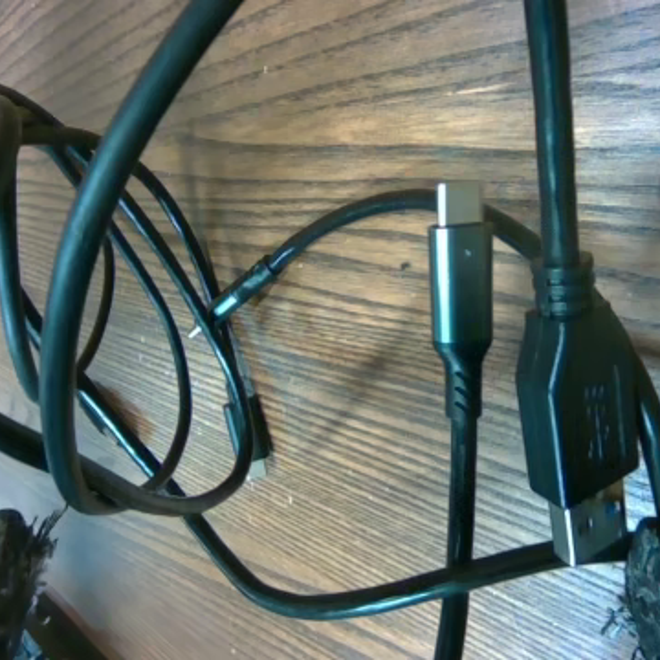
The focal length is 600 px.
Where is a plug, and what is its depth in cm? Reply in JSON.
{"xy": [576, 358], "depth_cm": 8.7}
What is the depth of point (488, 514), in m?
0.16
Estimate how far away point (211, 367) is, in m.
0.23
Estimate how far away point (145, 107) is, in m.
0.07
